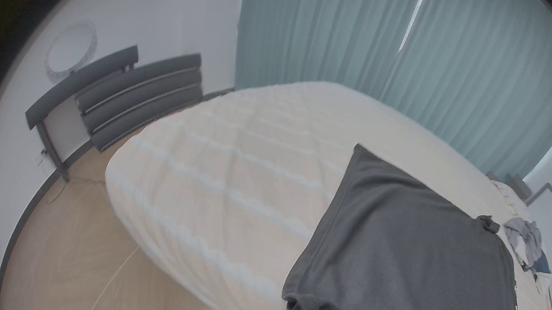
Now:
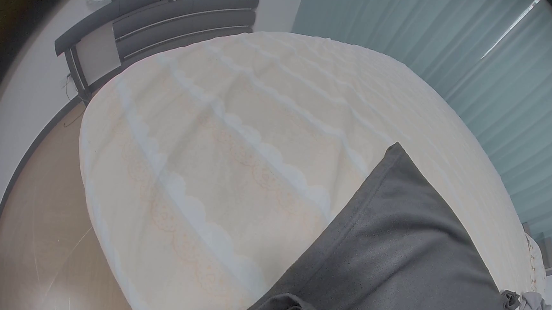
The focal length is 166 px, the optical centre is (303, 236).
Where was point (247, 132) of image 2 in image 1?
[264, 162]
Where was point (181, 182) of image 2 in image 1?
[238, 192]
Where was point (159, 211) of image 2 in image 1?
[230, 208]
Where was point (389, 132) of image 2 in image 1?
[342, 142]
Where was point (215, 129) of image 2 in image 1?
[244, 163]
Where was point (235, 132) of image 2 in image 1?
[257, 163]
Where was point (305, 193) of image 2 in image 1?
[308, 185]
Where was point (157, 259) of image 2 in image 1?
[238, 232]
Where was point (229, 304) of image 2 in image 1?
[290, 243]
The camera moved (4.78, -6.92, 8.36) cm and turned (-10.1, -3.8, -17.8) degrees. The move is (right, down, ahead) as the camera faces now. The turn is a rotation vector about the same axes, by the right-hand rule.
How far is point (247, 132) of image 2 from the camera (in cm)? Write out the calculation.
In image 1: (264, 162)
Lens distortion: too large to triangulate
Depth ≈ 12.9 cm
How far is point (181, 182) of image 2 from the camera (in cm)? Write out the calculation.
In image 1: (238, 192)
Lens distortion: too large to triangulate
Depth ≈ 10.3 cm
